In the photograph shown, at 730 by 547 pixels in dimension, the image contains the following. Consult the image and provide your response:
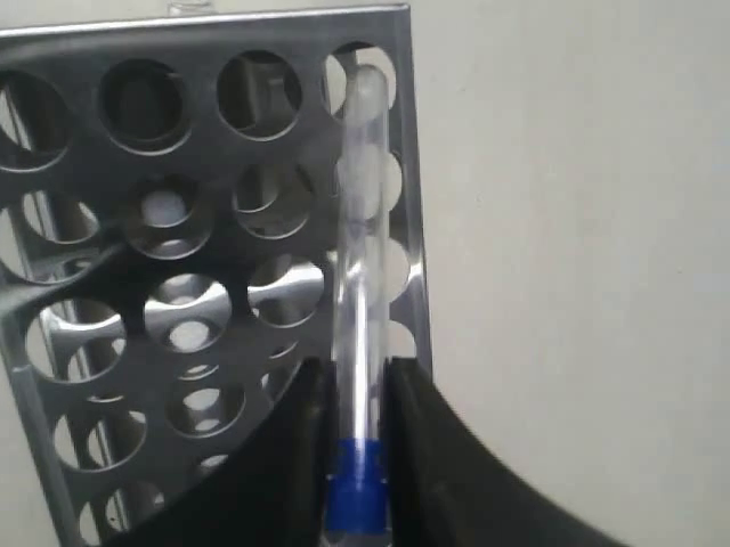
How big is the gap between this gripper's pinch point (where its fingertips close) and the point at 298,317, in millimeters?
44

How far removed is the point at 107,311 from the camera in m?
0.139

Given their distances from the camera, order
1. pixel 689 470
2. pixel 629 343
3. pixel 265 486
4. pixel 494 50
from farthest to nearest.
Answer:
pixel 689 470, pixel 629 343, pixel 494 50, pixel 265 486

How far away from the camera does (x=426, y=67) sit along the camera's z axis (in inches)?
9.64

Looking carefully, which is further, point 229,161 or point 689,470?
point 689,470

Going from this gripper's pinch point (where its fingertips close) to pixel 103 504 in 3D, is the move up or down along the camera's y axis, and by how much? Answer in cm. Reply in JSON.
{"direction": "down", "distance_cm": 3.5}

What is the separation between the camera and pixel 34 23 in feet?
0.621

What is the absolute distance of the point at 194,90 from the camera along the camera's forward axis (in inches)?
5.18

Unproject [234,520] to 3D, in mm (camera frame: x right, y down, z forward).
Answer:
(-14, 30, 63)

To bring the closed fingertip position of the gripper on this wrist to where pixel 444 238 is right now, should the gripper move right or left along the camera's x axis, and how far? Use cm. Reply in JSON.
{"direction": "right", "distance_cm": 3.9}

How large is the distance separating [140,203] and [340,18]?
2.62 inches

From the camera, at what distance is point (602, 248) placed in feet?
1.010

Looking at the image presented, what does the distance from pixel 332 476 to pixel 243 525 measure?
3.9 cm

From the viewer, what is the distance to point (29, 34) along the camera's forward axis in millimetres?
116

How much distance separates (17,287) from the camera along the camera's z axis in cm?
12.8

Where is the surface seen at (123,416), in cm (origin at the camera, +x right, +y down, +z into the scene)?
(-6.2, 4.4, 14.8)

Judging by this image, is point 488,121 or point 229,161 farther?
point 488,121

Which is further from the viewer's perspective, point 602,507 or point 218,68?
point 602,507

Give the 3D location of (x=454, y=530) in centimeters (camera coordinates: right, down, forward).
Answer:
(1.0, 3.1, 6.2)

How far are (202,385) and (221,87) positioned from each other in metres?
0.078

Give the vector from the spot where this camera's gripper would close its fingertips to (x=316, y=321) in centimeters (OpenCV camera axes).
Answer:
(-1.3, -1.1, 3.9)

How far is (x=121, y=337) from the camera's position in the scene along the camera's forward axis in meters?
0.141

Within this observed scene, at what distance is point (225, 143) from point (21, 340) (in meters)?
0.065

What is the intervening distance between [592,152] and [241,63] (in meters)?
0.212

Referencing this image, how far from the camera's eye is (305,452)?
8.1cm

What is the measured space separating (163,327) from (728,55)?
326mm

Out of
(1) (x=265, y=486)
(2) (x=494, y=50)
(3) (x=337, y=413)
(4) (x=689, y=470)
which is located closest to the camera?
(1) (x=265, y=486)
